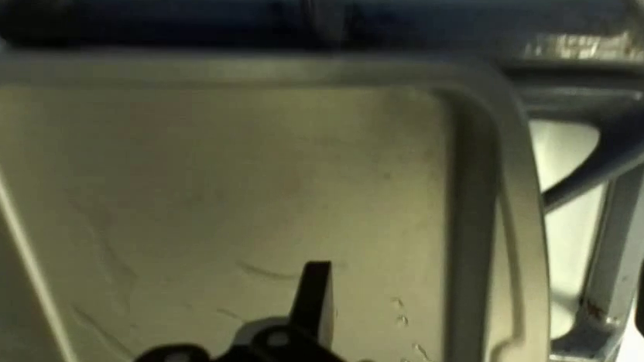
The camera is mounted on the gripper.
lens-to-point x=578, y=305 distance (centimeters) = 25
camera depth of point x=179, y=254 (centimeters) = 24
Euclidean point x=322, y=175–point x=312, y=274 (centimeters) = 7
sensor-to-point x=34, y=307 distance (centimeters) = 26
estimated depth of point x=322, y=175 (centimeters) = 21
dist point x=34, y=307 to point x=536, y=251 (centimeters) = 22
